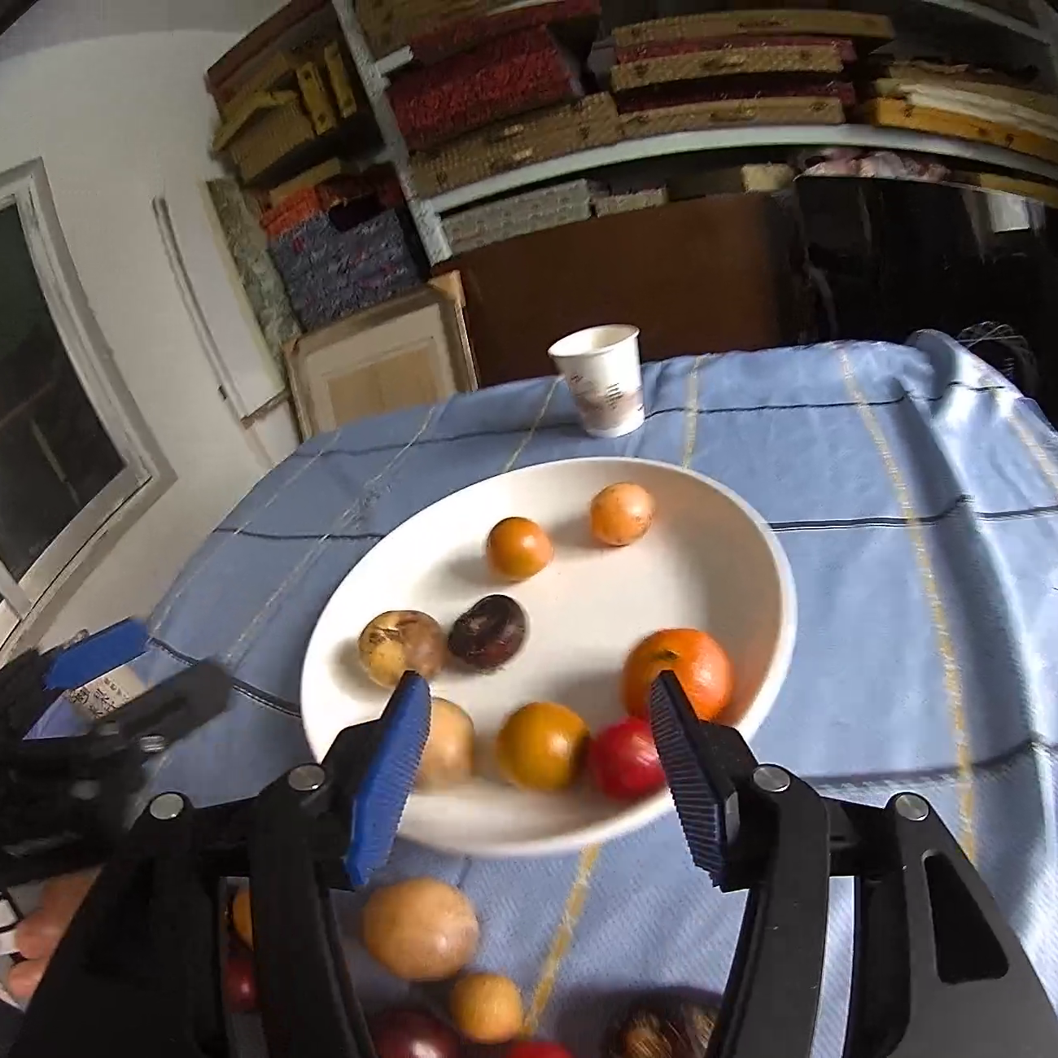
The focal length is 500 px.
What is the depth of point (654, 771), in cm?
16.6
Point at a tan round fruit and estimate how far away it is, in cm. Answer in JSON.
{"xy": [448, 740], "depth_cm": 20.0}
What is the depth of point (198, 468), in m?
1.210
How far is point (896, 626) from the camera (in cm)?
20.6
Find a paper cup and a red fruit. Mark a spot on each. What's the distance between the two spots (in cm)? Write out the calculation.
Paper cup: at (604, 378), depth ≈ 38.9 cm
Red fruit: at (623, 757), depth ≈ 16.7 cm
Difference in the image plane ≈ 21.7 cm
Depth difference = 38.9 - 16.7 = 22.2 cm
Distance = √(difference in the image plane² + depth difference²) = √(21.7² + 22.2²) = 31.0 cm
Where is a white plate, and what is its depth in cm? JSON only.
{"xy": [743, 521], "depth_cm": 24.9}
